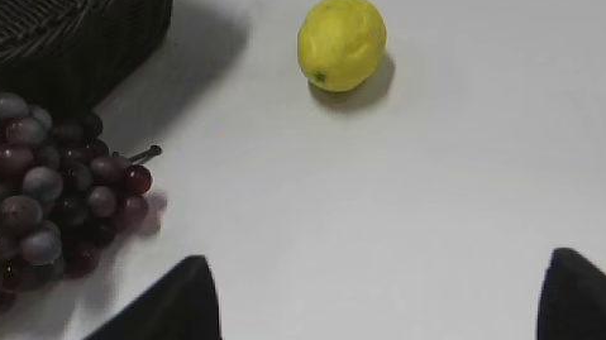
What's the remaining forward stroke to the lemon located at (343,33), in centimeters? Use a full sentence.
The remaining forward travel before the fingers are even with the lemon located at (343,33) is 31.8 centimeters.
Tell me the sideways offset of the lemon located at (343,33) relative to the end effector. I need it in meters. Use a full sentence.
The lateral offset of the lemon located at (343,33) from the gripper fingertips is 0.021 meters left.
